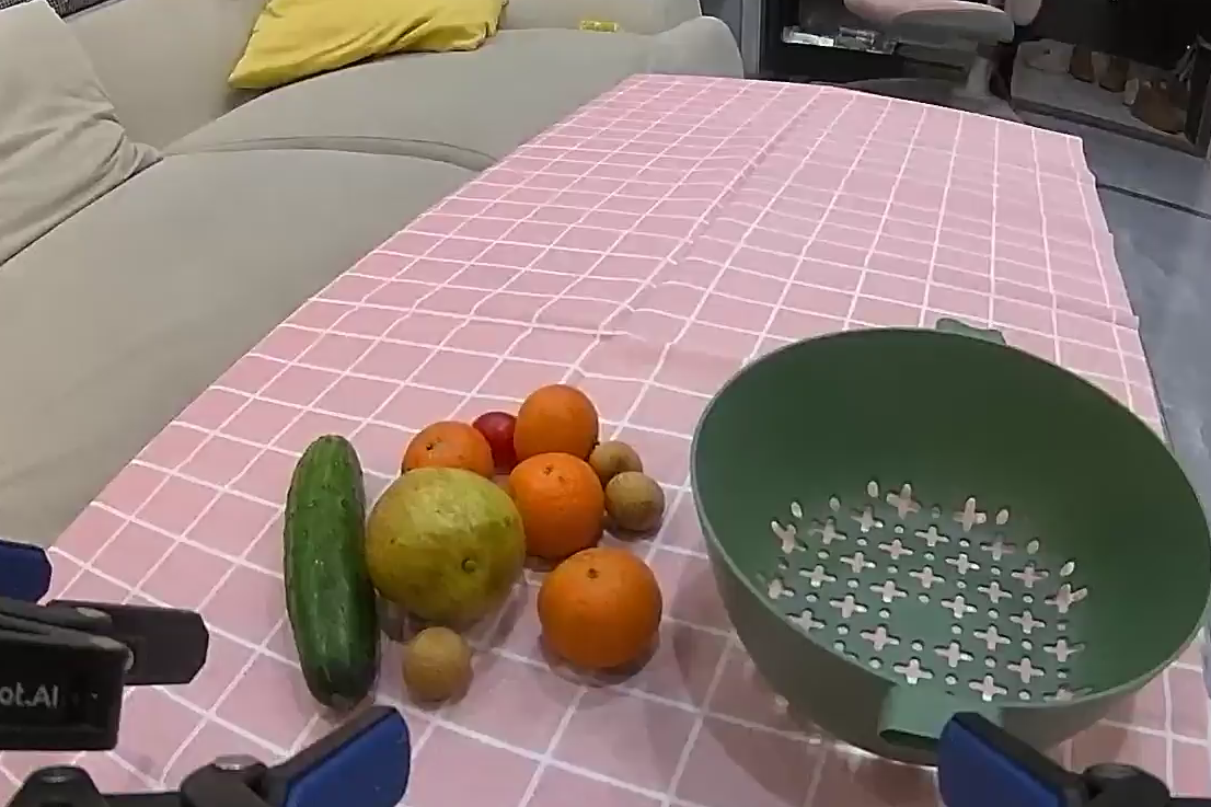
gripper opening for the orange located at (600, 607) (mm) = 46
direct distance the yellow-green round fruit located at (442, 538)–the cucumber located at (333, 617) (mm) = 55
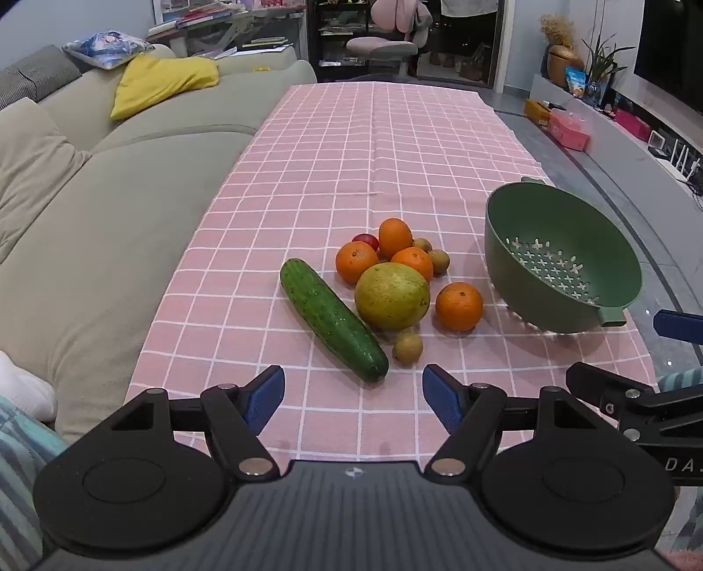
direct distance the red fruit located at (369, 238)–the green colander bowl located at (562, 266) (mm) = 256
